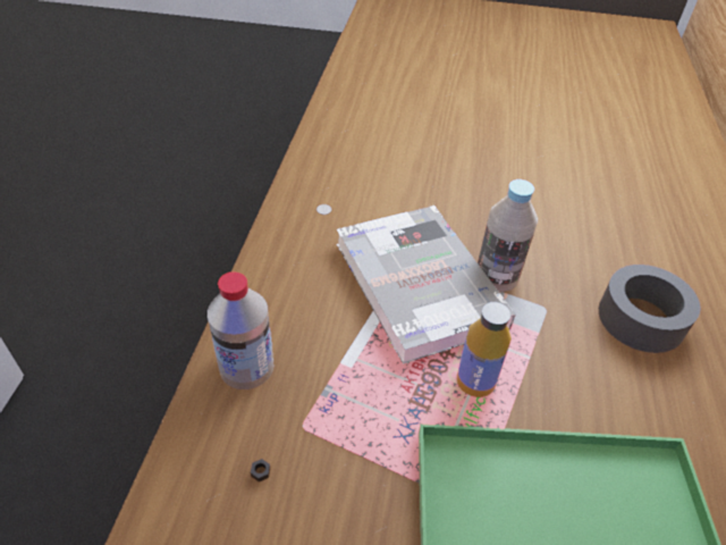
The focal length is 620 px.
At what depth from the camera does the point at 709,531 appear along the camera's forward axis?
62.3cm

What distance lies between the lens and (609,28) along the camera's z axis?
58.47 inches

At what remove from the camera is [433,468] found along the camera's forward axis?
2.203 ft

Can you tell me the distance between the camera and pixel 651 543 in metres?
0.624

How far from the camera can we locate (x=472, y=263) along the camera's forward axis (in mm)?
856

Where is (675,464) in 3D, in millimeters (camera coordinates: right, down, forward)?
(348, 214, 685)

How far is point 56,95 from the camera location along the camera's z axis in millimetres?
2480

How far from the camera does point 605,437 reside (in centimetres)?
68.8

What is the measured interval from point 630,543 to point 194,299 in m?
1.371

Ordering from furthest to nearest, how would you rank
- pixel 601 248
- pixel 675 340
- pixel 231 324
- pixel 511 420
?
pixel 601 248
pixel 675 340
pixel 511 420
pixel 231 324

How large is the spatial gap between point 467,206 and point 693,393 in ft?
1.385

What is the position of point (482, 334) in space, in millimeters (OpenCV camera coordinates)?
(131, 68, 674)

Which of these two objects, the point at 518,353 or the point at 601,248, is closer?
the point at 518,353

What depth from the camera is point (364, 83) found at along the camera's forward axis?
4.127ft

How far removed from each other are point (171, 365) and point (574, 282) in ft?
3.582

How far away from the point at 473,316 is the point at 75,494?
3.424 feet

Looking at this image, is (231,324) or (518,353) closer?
(231,324)

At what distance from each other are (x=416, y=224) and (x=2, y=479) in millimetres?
1121

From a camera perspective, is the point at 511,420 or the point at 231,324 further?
the point at 511,420

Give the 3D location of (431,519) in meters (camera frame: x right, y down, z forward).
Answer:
(0.070, 0.253, 0.632)

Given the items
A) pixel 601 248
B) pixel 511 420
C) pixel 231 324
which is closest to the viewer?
pixel 231 324

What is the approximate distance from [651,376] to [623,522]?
0.209m

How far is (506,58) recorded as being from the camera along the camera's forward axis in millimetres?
1358
